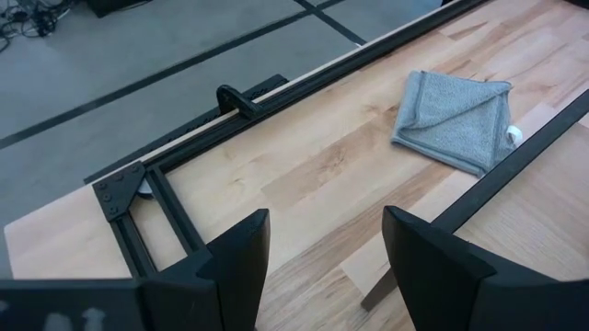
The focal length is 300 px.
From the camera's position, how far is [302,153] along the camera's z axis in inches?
16.09

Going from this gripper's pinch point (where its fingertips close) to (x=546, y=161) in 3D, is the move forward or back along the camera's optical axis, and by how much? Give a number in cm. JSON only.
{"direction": "forward", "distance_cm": 11.0}

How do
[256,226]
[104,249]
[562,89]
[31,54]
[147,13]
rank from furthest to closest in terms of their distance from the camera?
[147,13]
[31,54]
[562,89]
[104,249]
[256,226]

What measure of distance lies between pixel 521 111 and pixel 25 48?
2691mm

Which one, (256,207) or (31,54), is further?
(31,54)

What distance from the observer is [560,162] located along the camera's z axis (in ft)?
0.719

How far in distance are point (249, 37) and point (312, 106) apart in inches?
68.36

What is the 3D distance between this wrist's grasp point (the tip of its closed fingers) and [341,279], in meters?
0.232

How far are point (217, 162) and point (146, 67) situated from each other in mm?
1751

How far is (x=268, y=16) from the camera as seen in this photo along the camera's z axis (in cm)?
210.8

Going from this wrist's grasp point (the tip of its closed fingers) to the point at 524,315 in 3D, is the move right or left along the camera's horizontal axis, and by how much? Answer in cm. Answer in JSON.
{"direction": "right", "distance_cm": 2.6}

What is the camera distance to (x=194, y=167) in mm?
396

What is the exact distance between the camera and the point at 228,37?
6.483 ft

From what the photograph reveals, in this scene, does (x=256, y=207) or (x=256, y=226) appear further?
(x=256, y=207)

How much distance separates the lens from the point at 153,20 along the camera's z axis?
210.1 centimetres

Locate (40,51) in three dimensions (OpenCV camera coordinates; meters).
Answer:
(-1.675, -0.765, 1.921)

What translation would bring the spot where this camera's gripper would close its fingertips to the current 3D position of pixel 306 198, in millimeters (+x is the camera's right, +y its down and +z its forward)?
(0, 18, 261)

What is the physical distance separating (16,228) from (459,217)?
0.464 meters

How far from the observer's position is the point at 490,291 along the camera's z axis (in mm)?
54

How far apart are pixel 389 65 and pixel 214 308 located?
527 millimetres

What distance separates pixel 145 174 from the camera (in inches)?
14.43

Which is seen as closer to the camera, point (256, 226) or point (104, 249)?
point (256, 226)

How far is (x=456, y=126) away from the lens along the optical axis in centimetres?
42.0

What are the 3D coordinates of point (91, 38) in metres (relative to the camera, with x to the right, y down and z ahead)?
(-1.395, -0.884, 1.998)

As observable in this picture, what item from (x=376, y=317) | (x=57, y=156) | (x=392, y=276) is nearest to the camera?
(x=392, y=276)

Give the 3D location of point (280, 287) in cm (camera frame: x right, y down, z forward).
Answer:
(-1.8, 12.5, 31.2)

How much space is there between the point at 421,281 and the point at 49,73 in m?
2.401
